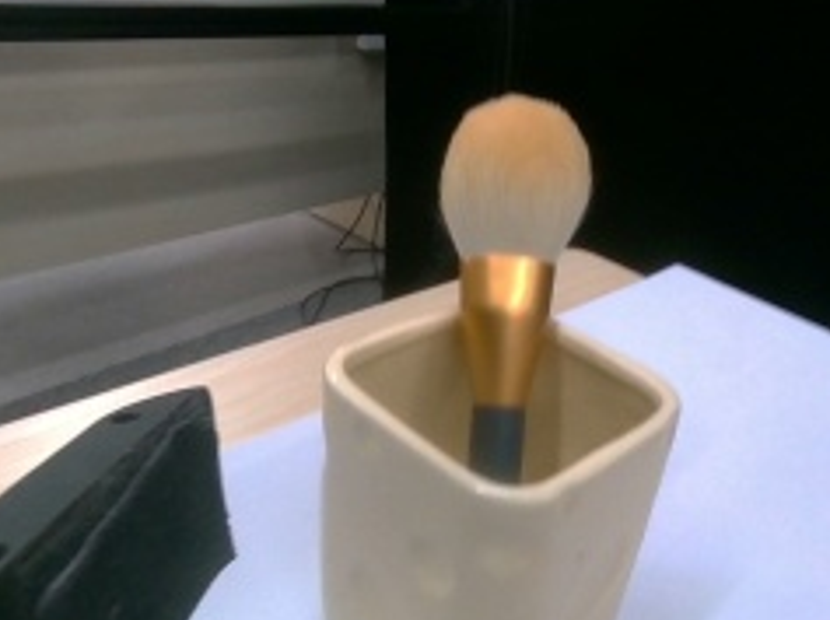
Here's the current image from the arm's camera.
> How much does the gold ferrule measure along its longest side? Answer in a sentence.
It's 44 millimetres long.
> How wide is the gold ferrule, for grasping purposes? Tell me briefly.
Best guess: 23 millimetres.
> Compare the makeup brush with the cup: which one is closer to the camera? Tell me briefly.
The cup, by the look of it.
